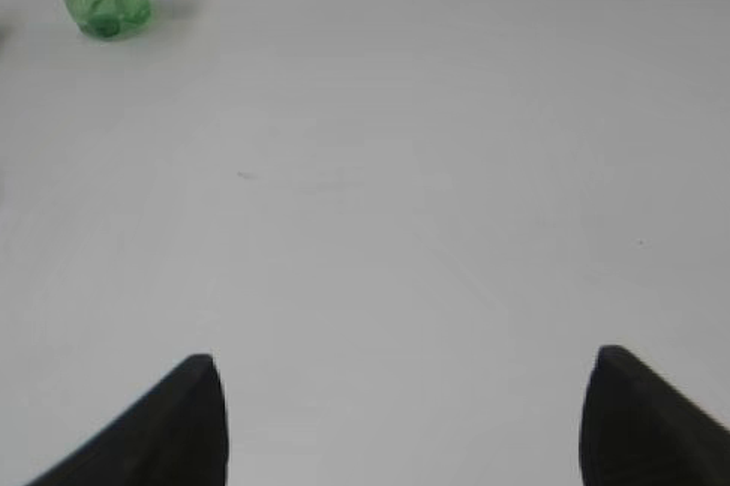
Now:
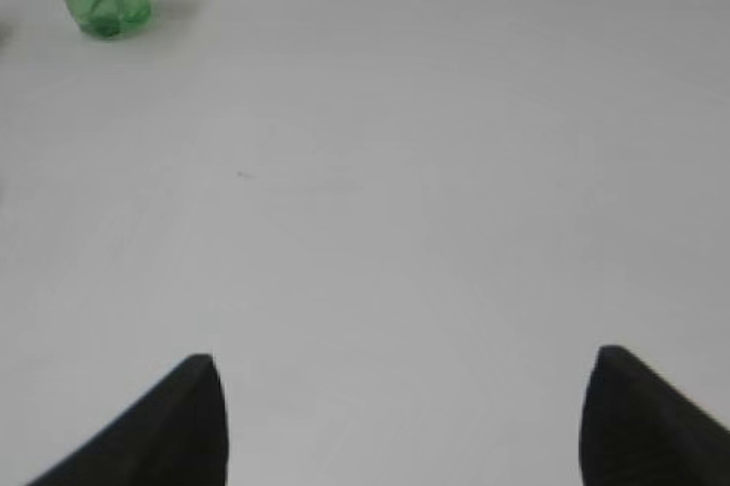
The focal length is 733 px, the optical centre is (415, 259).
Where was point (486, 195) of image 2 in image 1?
[485, 195]
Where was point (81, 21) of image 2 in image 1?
[81, 22]
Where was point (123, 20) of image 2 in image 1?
[123, 20]
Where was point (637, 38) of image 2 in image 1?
[636, 37]
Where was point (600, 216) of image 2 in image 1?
[599, 216]
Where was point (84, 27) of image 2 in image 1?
[83, 28]
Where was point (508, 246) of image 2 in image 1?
[507, 246]
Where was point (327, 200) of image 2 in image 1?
[326, 200]
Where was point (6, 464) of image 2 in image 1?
[6, 464]
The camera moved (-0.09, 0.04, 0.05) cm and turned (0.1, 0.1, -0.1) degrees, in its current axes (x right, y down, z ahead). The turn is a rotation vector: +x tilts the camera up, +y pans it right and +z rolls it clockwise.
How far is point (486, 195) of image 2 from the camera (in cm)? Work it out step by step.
Same point in image 1: (485, 195)
Lens distortion: small
Corrected for the turn = (485, 195) rotated by (-0.1, -0.1, 0.1) degrees = (484, 196)
Disparity in x = 484 - 486 = -2 px, too small to triangulate
Estimated depth ≈ 45.4 cm
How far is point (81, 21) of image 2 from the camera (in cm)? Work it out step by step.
Same point in image 1: (81, 22)
Lens distortion: small
Corrected for the turn = (81, 22) rotated by (-0.1, -0.1, 0.1) degrees = (80, 23)
Disparity in y = 23 - 21 = 2 px, too small to triangulate
Estimated depth ≈ 54.6 cm
